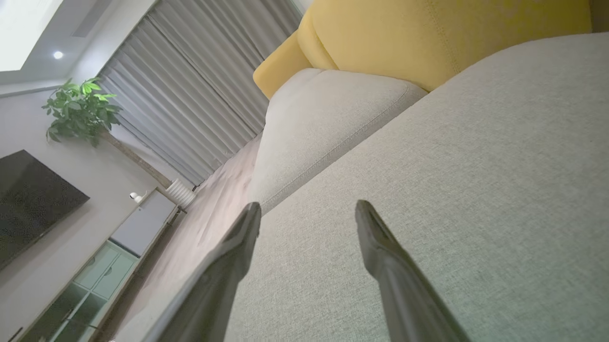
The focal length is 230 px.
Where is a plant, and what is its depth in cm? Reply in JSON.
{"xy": [81, 109], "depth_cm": 252.2}
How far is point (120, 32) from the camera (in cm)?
289.5
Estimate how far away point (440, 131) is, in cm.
27.4
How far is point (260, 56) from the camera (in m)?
3.240
